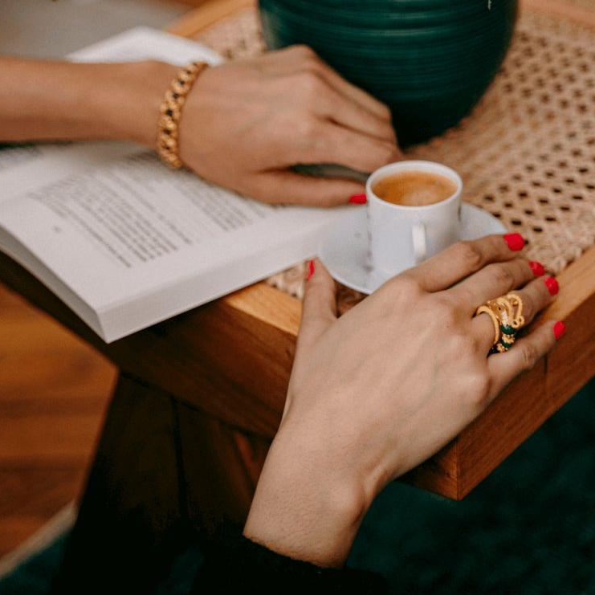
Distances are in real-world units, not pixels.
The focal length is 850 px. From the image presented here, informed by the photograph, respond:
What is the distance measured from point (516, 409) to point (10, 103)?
20.2 inches

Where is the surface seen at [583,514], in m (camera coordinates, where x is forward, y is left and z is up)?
(0.77, -0.26, -0.20)

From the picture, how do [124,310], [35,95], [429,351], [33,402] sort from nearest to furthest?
[429,351]
[124,310]
[35,95]
[33,402]

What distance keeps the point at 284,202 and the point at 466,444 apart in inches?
10.5

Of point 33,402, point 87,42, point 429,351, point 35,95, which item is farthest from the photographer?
point 87,42

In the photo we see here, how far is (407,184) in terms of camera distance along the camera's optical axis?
0.63 metres

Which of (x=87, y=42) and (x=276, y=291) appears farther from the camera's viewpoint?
(x=87, y=42)

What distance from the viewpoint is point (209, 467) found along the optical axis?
78 cm

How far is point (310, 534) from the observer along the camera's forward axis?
510 mm

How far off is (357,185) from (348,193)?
0.04ft

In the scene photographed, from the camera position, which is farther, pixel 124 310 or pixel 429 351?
pixel 124 310

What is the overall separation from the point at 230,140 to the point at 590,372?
0.33 meters

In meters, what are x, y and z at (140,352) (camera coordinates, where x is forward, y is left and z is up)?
(0.71, 0.13, -0.05)

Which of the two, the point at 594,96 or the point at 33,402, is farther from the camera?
the point at 33,402

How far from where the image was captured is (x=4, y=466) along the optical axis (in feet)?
4.18

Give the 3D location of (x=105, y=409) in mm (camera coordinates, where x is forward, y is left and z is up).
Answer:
(1363, 309, -180)

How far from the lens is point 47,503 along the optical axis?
1.21 m

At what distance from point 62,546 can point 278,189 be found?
626 mm

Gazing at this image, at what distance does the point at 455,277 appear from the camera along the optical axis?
56cm

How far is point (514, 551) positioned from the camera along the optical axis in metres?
0.74

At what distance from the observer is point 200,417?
738 mm

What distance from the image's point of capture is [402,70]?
690 mm

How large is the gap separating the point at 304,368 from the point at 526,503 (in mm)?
363
